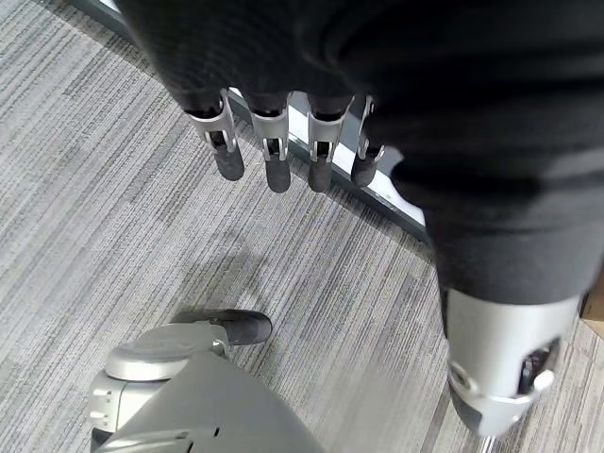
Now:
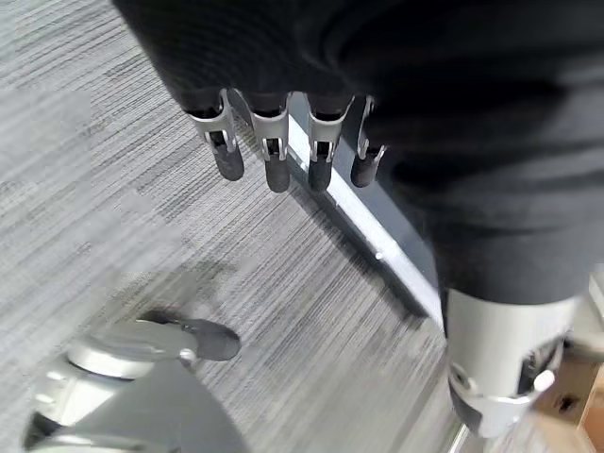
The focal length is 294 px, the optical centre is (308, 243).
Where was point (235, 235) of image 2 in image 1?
[237, 221]
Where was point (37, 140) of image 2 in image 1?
[22, 179]
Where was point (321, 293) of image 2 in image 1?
[339, 256]
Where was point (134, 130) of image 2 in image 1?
[108, 143]
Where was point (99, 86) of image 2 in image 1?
[61, 108]
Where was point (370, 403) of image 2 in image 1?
[414, 349]
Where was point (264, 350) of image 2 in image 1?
[297, 324]
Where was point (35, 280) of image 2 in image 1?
[66, 312]
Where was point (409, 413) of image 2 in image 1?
hidden
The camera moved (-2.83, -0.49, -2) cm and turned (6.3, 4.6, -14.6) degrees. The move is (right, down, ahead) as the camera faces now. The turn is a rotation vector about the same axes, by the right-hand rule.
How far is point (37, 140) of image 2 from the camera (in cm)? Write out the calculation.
Match in image 1: (22, 179)
Lens distortion: small
With the camera's turn undone = (22, 179) rotated by (-6.3, -4.6, 14.6) degrees = (6, 132)
Disparity in x = 6 - 37 = -31 px
Pixels from centre = 6 - 308 = -302 px
Depth = (focal length * move right - pixels from centre * move ahead) / disparity = (294 * (-2.83) - (-302) * (-2)) / (-31) = (-832.02 - 604) / (-31) = -1436.02 / (-31) = 46.3 cm
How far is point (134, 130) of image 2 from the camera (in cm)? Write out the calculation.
Match in image 1: (108, 143)
Lens distortion: small
With the camera's turn undone = (108, 143) rotated by (-6.3, -4.6, 14.6) degrees = (110, 123)
Disparity in x = 110 - 134 = -24 px
Pixels from centre = 110 - 308 = -198 px
Depth = (focal length * move right - pixels from centre * move ahead) / disparity = (294 * (-2.83) - (-198) * (-2)) / (-24) = (-832.02 - 396) / (-24) = -1228.02 / (-24) = 51.2 cm
